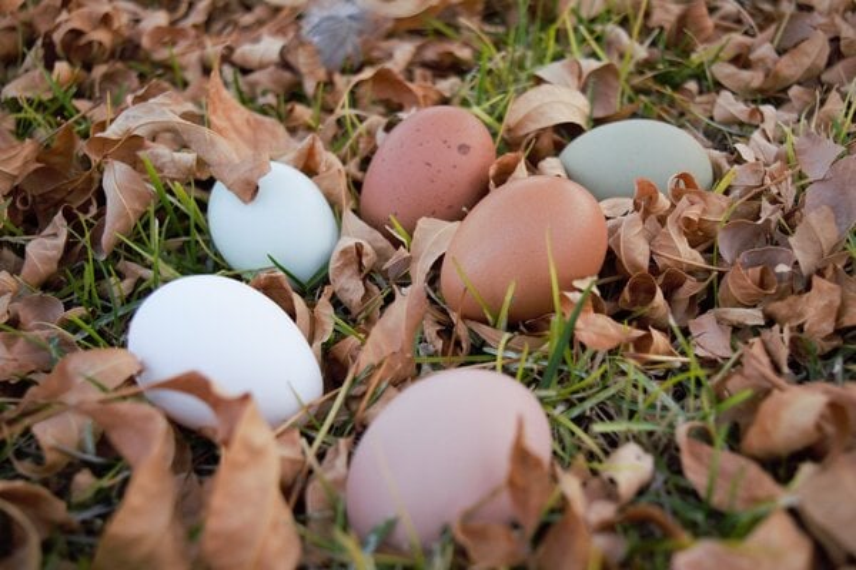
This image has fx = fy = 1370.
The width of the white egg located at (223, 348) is 40 millimetres.
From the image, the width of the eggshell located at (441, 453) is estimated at 39 millimetres.
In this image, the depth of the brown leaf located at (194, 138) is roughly 432 millimetres.
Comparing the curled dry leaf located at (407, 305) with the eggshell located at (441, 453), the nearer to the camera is the eggshell.
